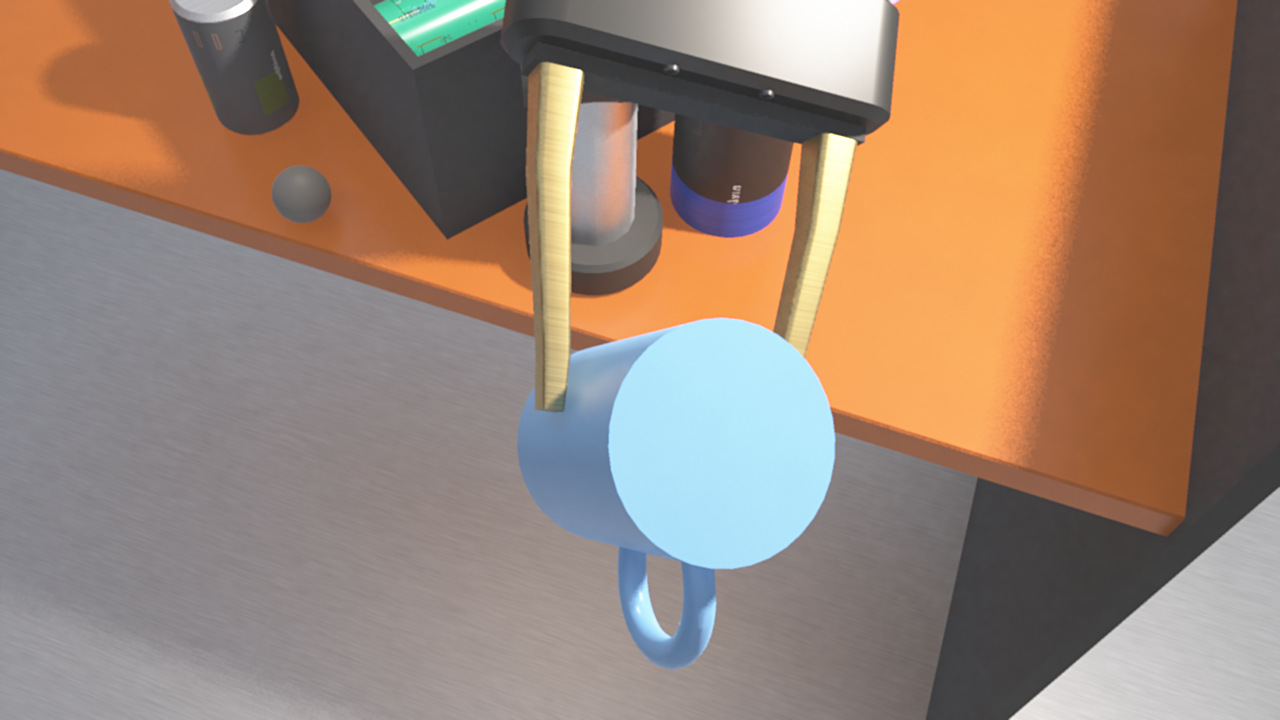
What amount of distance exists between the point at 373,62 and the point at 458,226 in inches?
5.31

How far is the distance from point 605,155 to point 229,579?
40.93 inches

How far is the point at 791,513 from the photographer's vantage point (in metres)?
0.32

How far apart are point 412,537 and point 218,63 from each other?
0.85 metres

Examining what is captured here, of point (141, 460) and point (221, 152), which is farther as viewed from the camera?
point (141, 460)

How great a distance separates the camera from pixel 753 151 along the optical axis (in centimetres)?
76.6

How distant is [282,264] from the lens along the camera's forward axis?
1.78 metres

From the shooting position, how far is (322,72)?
0.90 m

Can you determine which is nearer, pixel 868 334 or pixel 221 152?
pixel 868 334

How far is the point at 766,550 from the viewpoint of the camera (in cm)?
31.6

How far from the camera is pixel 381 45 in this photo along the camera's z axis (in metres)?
0.72

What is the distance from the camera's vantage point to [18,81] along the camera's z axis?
0.92 meters

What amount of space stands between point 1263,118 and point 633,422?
723 millimetres

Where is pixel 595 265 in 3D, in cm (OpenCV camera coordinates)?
(-3.1, -6.7, 78.5)

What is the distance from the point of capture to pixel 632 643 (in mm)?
1466

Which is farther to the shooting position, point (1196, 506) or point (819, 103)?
point (1196, 506)

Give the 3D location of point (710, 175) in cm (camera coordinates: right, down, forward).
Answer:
(5.0, -13.1, 79.1)

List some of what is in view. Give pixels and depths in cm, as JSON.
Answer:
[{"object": "mug", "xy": [683, 461], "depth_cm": 30.9}]
